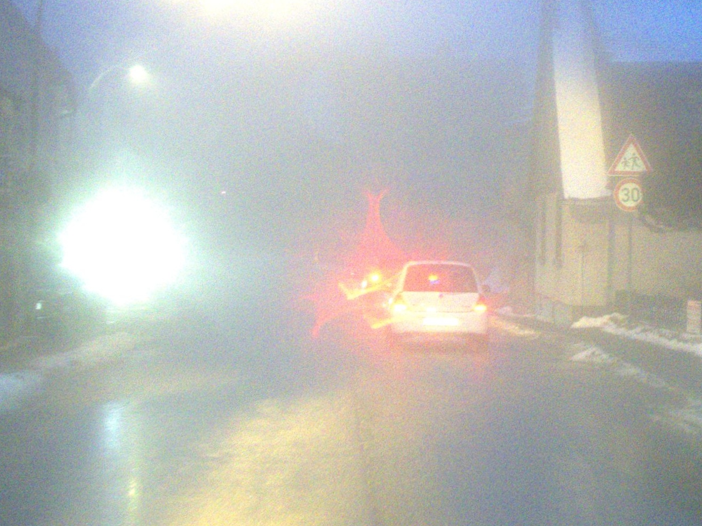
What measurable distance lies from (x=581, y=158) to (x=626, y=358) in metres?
10.9

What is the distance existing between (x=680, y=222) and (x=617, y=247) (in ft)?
14.8

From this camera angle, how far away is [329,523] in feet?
33.8

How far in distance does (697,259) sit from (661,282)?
0.86 meters

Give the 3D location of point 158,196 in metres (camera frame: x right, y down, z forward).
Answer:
(-4.53, -1.56, 43.53)

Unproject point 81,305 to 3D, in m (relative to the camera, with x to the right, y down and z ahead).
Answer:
(-4.61, 0.73, 31.73)

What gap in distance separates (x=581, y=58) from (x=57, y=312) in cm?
1280

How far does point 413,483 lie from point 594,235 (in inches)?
958

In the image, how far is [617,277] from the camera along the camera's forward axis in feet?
118

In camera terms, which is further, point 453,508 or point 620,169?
point 620,169

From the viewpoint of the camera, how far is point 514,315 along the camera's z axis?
93.3 feet

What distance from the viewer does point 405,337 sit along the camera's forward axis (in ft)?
93.5

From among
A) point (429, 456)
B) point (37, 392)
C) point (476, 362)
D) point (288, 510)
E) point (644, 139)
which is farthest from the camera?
point (644, 139)

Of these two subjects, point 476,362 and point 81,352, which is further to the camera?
point 476,362

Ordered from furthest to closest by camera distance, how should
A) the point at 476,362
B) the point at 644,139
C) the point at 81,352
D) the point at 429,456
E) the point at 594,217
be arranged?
the point at 594,217 → the point at 644,139 → the point at 476,362 → the point at 81,352 → the point at 429,456

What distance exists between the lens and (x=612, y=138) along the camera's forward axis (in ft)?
108

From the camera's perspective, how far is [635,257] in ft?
107

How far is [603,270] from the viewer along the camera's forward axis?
118 ft

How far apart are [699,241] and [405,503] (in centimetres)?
2569

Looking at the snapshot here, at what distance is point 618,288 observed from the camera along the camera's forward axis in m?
36.0

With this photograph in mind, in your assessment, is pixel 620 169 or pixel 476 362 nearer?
pixel 476 362

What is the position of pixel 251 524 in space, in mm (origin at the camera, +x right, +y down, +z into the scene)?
(-554, 1443, 10252)

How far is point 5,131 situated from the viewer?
25239 millimetres
